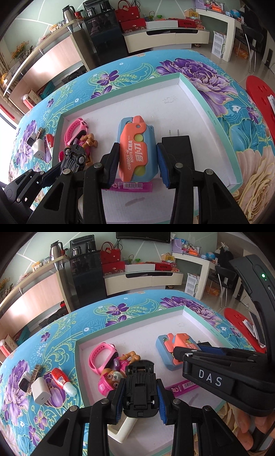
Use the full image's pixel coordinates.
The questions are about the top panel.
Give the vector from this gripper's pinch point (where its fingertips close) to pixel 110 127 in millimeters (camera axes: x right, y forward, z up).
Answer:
(-51, 62, 21)

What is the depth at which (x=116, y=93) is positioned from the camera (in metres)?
0.205

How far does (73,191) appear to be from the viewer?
52 mm

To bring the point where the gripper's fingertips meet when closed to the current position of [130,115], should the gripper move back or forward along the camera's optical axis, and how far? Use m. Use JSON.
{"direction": "forward", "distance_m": 0.066}

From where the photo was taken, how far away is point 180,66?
0.807ft

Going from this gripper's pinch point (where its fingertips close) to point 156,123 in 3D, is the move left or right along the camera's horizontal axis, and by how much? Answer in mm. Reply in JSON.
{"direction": "right", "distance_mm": 32}

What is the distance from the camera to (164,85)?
0.210m

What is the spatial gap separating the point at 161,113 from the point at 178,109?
0.033m

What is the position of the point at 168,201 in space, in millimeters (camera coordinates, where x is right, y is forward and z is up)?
(43, 106, -113)

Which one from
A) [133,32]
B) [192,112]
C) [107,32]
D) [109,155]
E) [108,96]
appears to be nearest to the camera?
[109,155]

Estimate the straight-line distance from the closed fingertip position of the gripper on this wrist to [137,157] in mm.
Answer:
25

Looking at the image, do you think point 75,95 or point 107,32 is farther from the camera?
point 107,32

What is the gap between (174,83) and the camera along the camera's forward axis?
20.9 centimetres

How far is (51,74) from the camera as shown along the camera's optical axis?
3.425ft

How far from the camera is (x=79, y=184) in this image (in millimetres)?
63

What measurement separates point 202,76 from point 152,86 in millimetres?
138

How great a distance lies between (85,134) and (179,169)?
0.581 ft

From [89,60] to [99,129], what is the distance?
3.281ft

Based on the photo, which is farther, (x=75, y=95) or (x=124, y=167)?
(x=75, y=95)

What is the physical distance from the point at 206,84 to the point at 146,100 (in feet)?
0.489

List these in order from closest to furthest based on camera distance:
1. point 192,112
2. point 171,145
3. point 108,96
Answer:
point 171,145 < point 192,112 < point 108,96

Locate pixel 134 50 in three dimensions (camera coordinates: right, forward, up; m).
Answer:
(-0.034, 1.077, 0.810)

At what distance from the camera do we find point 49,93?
121.7cm

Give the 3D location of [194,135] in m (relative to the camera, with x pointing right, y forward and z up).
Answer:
(0.091, 0.148, -0.028)

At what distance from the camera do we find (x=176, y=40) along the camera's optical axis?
1.020 meters

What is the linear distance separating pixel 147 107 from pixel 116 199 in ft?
0.547

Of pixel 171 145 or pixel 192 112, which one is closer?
pixel 171 145
